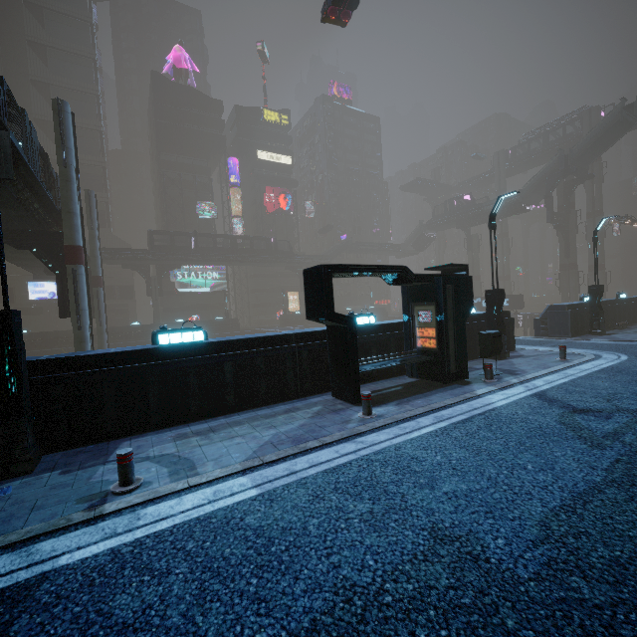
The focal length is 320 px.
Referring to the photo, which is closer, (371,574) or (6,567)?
(371,574)

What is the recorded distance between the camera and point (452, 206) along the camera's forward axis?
58.2 metres

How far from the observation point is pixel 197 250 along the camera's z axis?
4825 centimetres

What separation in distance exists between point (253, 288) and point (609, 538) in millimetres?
63255

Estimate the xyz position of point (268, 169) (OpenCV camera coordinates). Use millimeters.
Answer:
(-10435, -30893, 66125)

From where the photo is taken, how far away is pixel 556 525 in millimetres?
3725

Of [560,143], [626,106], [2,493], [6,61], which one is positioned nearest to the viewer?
[2,493]

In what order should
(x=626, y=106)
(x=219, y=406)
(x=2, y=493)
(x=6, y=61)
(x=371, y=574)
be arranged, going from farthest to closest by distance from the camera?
(x=6, y=61) > (x=626, y=106) > (x=219, y=406) > (x=2, y=493) > (x=371, y=574)

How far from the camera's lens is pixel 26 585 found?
334 cm

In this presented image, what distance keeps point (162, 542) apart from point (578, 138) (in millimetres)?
78789

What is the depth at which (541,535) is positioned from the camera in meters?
3.57

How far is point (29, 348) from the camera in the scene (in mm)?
39031

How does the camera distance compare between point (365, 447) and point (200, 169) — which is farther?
point (200, 169)

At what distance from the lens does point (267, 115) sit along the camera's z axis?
213 ft

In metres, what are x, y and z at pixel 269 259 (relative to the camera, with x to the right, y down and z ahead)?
(-8.39, -10.09, 54.25)

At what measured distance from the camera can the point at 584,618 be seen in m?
2.64

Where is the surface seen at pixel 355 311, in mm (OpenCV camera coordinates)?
(7456, -1491, 63625)

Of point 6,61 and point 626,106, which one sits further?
point 6,61

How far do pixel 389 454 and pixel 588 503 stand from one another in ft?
8.99

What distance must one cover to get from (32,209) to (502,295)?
2214 cm

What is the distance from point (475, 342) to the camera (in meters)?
14.2

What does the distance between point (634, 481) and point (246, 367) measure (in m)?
7.87

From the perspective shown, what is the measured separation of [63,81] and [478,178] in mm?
80880
